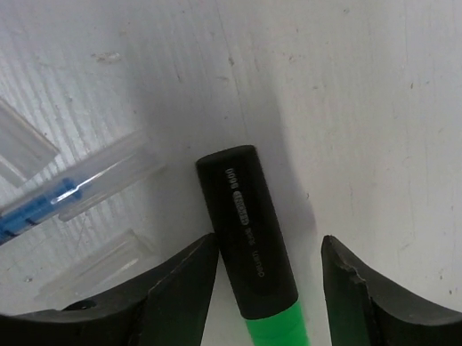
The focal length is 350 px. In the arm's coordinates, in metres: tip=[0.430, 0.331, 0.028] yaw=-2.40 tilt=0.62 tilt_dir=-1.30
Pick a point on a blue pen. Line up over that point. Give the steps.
Blue pen: at (127, 161)
Where the gripper would land: (268, 241)
Offset right in the image ≈ -0.052 m
Offset up in the image ≈ 0.037 m
Image right, in the arm's axes = (cos(yaw), sin(yaw)) = (cos(-2.40), sin(-2.40)) = (-0.737, -0.675)
Image up, in the arm's axes = (-sin(yaw), cos(yaw)) = (0.675, -0.737)
Move = offset right × image right + offset up × image up = -0.052 × (-0.737, -0.675) + 0.037 × (0.675, -0.737) = (0.063, 0.008) m
New position = tip + move = (0.430, 0.331) + (0.063, 0.008) = (0.493, 0.339) m
Length of the move = √(0.063² + 0.008²) = 0.064 m
Already lined up (within 0.02 m)? 0.064 ≥ 0.02, so no
